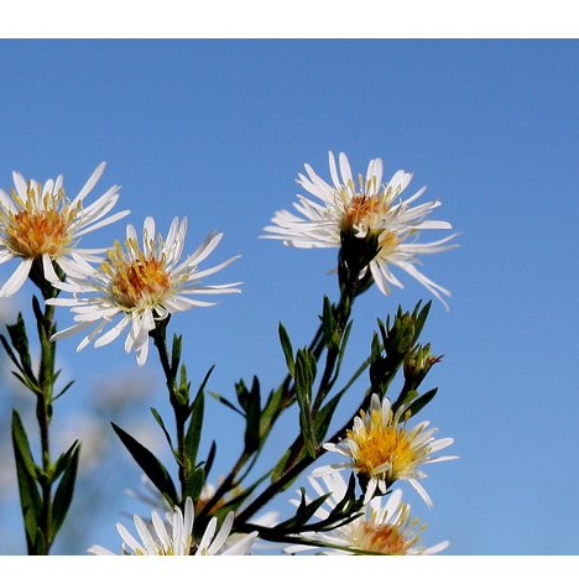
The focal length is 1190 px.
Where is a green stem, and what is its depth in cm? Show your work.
Position in the image: (173, 400)
Edge pixels: (160, 321), (186, 490)
Apparent size = sqrt((186 - 160)^2 + (490 - 321)^2) = 171 px
Physical size: about 1.5 cm
Depth = focal length * physical size / apparent size = 1190 * 1.5 / 171 = 10.4 cm
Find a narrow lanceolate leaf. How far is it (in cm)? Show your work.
Position in the image: (26, 485)
Edge pixels: (14, 408), (36, 553)
Apparent size = sqrt((36 - 14)^2 + (553 - 408)^2) = 147 px
Physical size: about 1.3 cm
Depth = focal length * physical size / apparent size = 1190 * 1.3 / 147 = 10.5 cm
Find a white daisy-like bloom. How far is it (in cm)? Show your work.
Position in the image: (364, 222)
Edge pixels: (297, 194), (455, 246)
Apparent size = sqrt((455 - 297)^2 + (246 - 194)^2) = 166 px
Physical size: about 1.6 cm
Depth = focal length * physical size / apparent size = 1190 * 1.6 / 166 = 11.5 cm
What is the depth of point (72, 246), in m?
0.12
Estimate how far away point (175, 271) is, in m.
0.11
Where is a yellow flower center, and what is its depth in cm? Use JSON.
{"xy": [36, 224], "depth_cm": 11.6}
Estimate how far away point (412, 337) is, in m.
0.10
